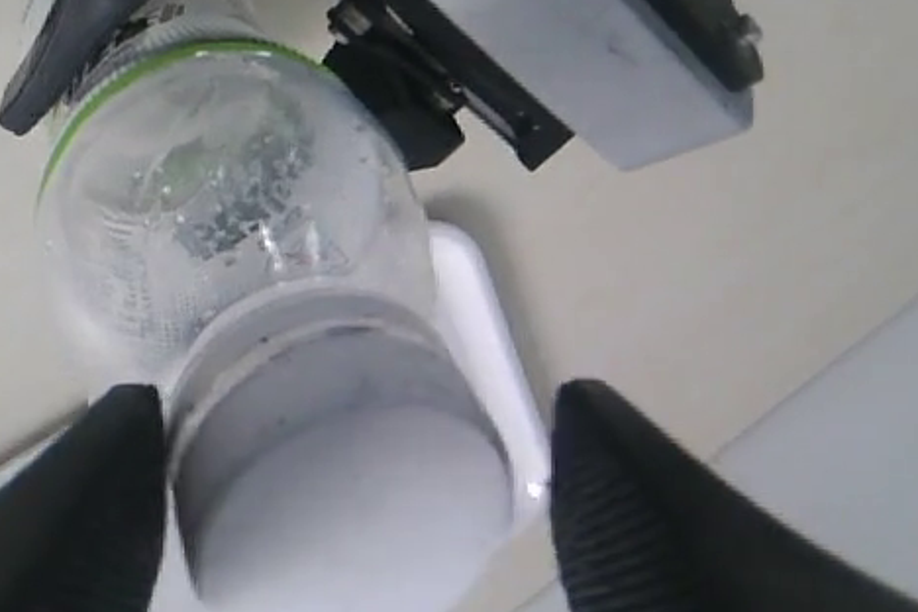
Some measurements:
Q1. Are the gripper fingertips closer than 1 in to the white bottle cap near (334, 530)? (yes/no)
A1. Yes

